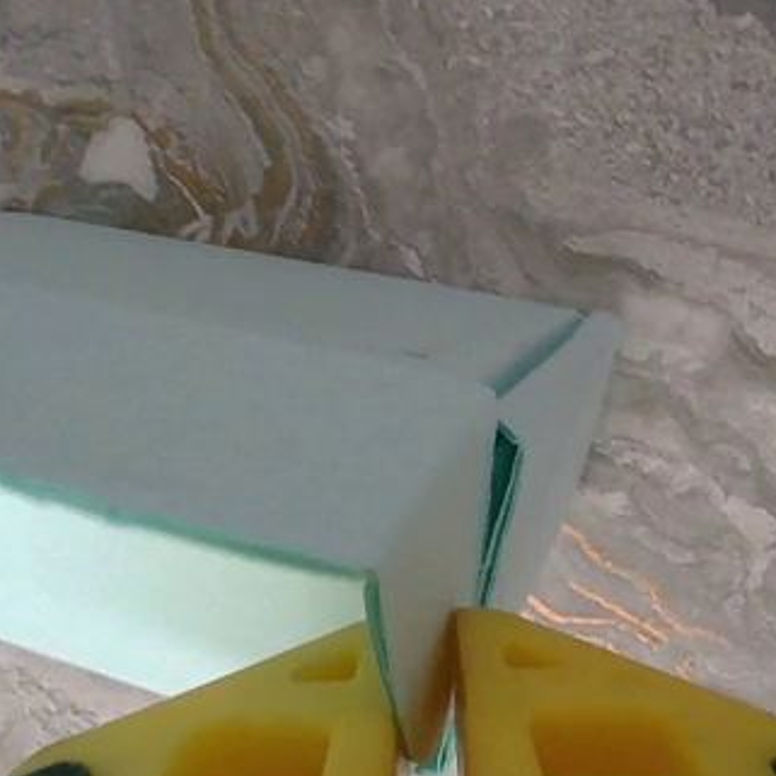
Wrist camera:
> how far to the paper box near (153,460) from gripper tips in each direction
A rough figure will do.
left 26mm; up 21mm; forward 4mm
